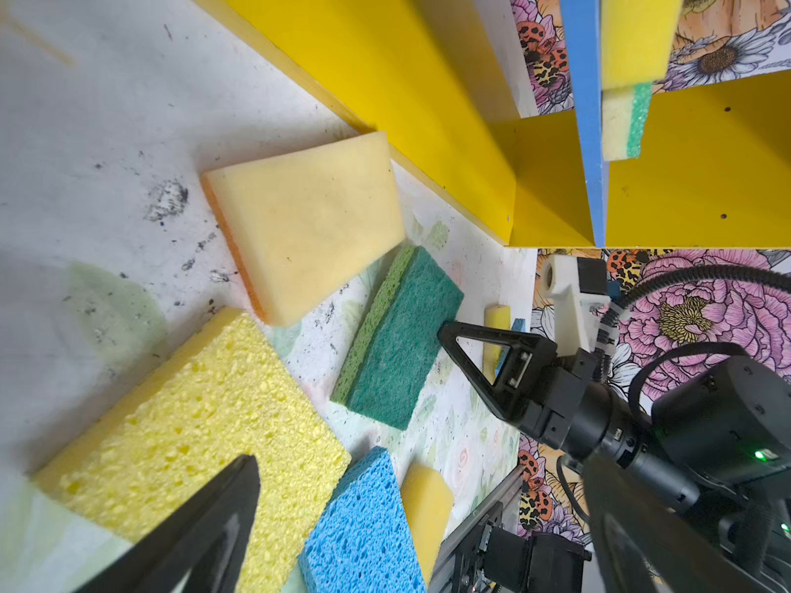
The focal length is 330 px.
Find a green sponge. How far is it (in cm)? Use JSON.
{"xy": [390, 359], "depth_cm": 23.8}
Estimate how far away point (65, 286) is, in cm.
10.8
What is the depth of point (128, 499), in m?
0.11
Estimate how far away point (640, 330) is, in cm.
73.9
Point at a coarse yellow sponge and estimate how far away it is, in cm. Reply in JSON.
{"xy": [637, 27], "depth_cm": 13.1}
